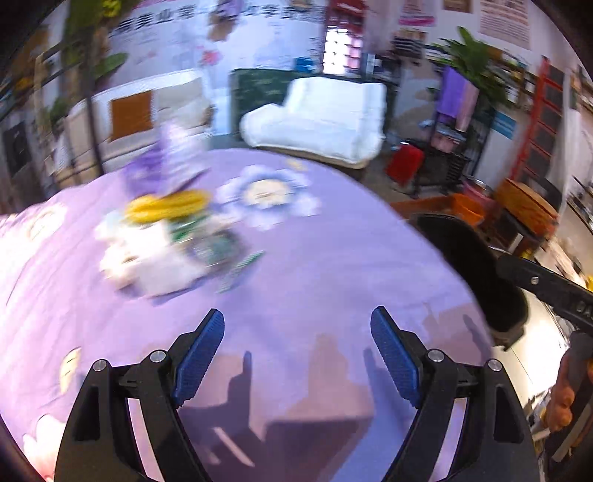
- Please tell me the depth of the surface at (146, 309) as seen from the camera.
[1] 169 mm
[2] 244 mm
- 1
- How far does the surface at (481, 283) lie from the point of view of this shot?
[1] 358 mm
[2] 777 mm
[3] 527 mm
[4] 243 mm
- 1
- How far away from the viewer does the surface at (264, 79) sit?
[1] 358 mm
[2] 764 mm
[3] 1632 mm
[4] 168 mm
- 3
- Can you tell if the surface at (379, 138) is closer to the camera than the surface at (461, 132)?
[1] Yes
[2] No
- 1
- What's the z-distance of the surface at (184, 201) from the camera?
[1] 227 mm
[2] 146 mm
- 1
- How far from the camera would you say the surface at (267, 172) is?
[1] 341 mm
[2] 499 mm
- 1
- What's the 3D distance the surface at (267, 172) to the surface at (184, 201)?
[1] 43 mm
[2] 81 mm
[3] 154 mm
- 3
